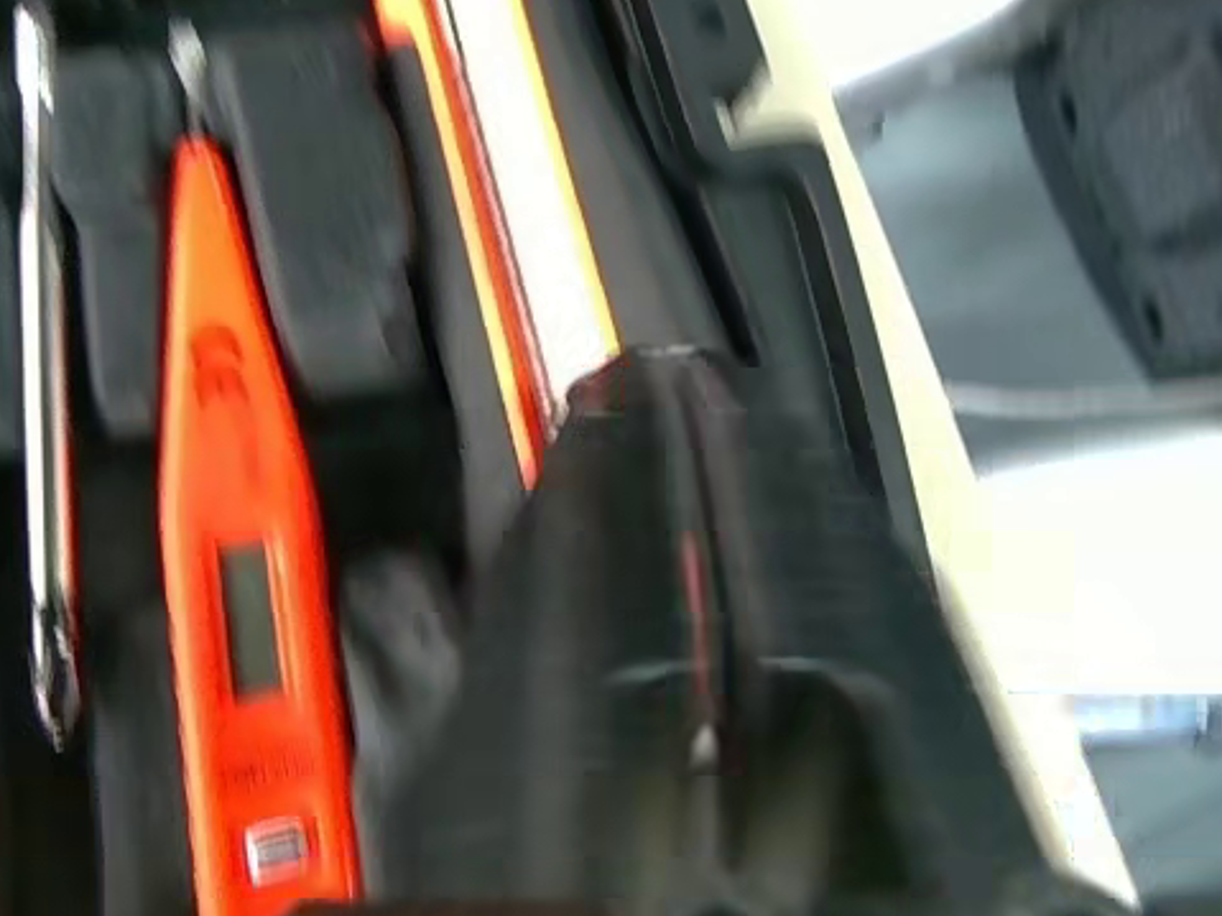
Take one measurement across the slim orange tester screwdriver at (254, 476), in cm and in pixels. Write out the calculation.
Physical span ~ 1.6 cm
Edges: (163, 485), (307, 471)
Span in pixels = sqrt((307 - 163)**2 + (485 - 471)**2) = 145 px
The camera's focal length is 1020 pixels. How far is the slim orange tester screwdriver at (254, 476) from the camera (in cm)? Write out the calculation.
Depth = focal length * physical span / span in pixels = 1020 * 1.6 / 145 = 11.3 cm
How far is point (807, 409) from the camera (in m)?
0.123
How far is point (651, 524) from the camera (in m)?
0.069
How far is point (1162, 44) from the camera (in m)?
0.308
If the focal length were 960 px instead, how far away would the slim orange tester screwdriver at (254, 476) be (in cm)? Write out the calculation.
Depth = focal length * physical span / span in pixels = 960 * 1.6 / 145 = 10.6 cm
